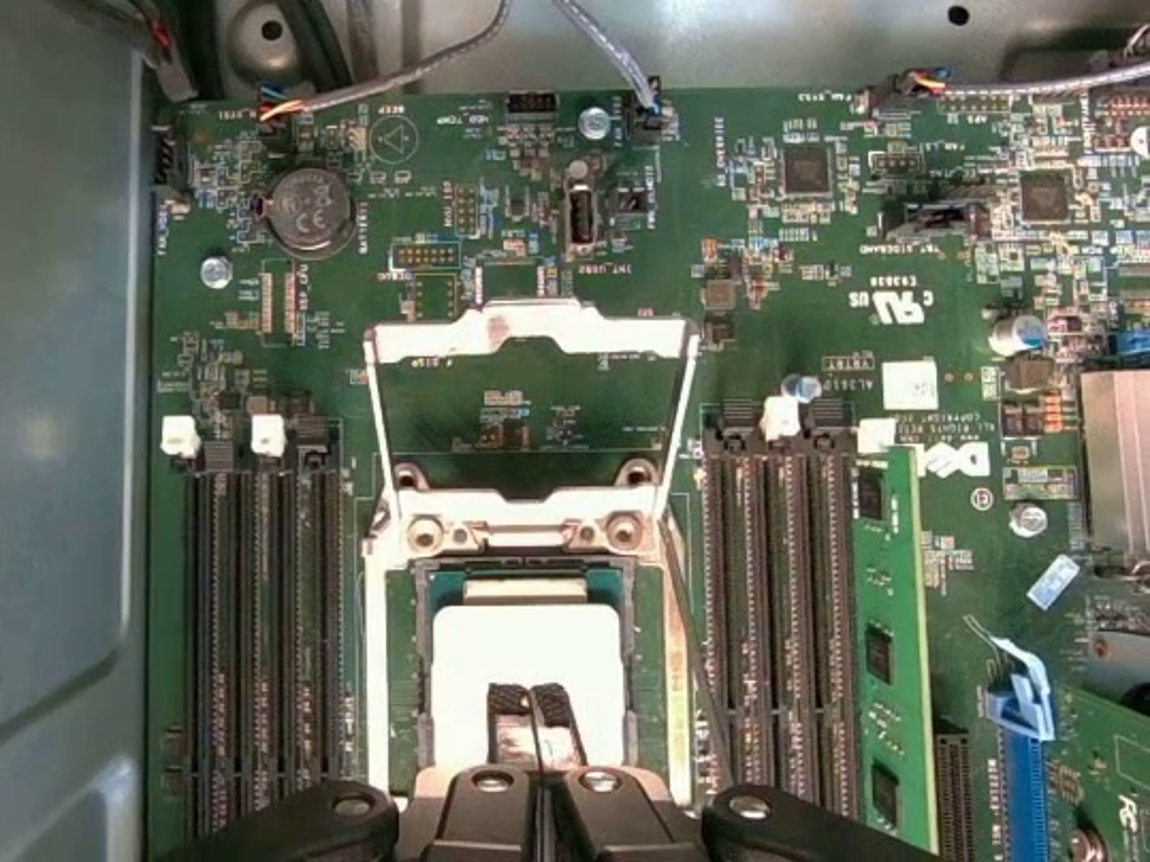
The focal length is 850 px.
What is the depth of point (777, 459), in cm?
19.7
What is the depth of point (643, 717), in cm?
19.6
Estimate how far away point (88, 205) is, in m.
0.18
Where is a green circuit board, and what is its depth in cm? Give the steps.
Pixel: (835, 244)
Edges: (149, 470), (1081, 475)
Size in pixels = √((1081 − 149)² + (475 − 470)²) = 932 px
Physical size ≈ 22.5 cm
Distance from the camera = focal length × physical size ÷ size in pixels = 850 × 22.5 ÷ 932 = 20.5 cm
